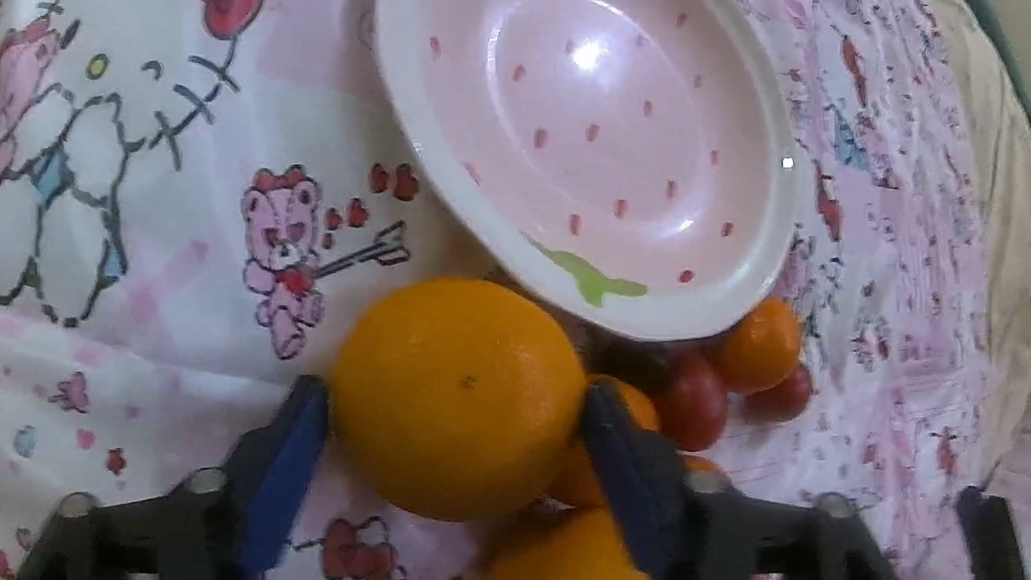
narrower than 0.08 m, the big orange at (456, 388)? Yes
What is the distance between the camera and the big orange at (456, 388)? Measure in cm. 9.9 cm
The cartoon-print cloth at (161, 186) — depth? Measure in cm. 10.5 cm
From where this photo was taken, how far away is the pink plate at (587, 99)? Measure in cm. 18.0 cm
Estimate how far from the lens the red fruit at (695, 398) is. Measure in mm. 152 mm
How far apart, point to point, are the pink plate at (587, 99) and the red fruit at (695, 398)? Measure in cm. 12.2 cm
